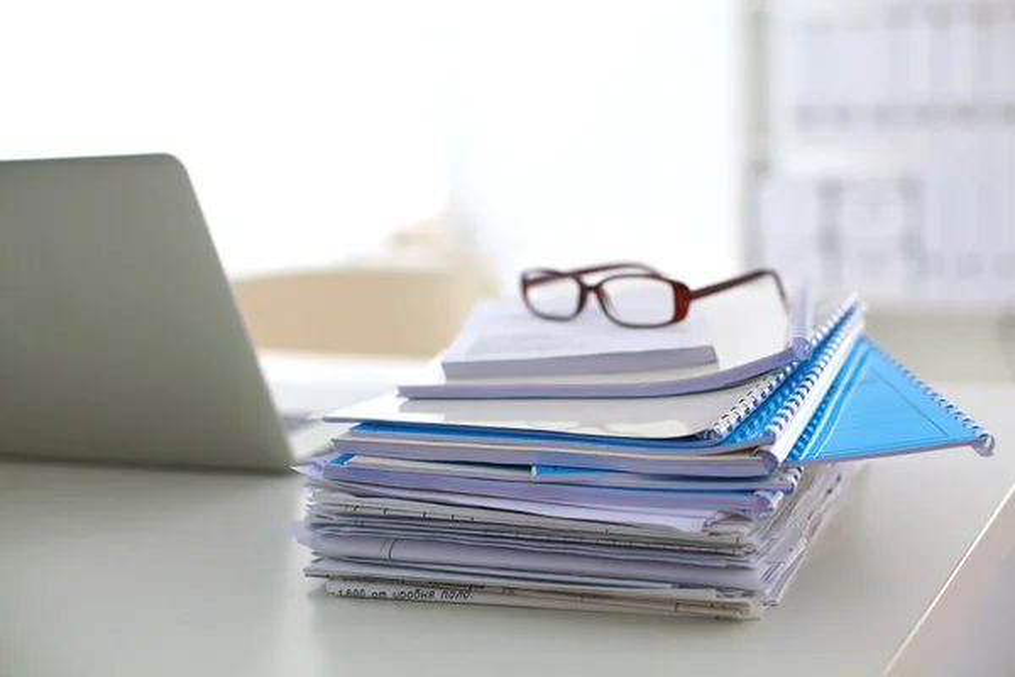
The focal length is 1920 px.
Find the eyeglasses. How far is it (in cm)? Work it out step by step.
Pixel: (623, 293)
Endpoints: (521, 293), (785, 293)
Span in pixels = 785 - 521 = 264 px
Actual span: about 15.4 cm
Distance from the camera = focal length * actual span / span in pixels = 1920 * 15.4 / 264 = 112.0 cm
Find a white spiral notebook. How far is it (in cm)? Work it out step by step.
Pixel: (594, 412)
Endpoints: (325, 417), (848, 346)
Span in pixels = sqrt((848 - 325)^2 + (417 - 346)^2) = 528 px
Actual span: about 23.9 cm
Distance from the camera = focal length * actual span / span in pixels = 1920 * 23.9 / 528 = 86.9 cm
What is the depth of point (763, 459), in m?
0.81
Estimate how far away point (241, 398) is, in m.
1.05
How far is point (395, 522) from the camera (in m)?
0.88
